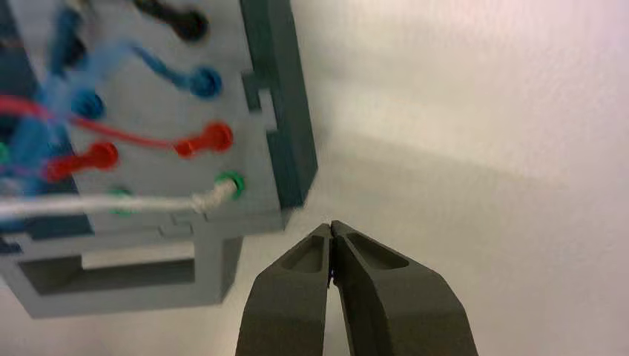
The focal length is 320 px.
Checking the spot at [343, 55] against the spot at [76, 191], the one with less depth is the spot at [76, 191].
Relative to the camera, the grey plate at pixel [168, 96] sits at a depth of 14.1 centimetres.
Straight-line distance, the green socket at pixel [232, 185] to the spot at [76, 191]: 8.5 centimetres.
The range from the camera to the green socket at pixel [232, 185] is 14.5 centimetres.
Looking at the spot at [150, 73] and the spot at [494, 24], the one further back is the spot at [494, 24].
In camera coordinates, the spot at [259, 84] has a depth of 13.6 centimetres.
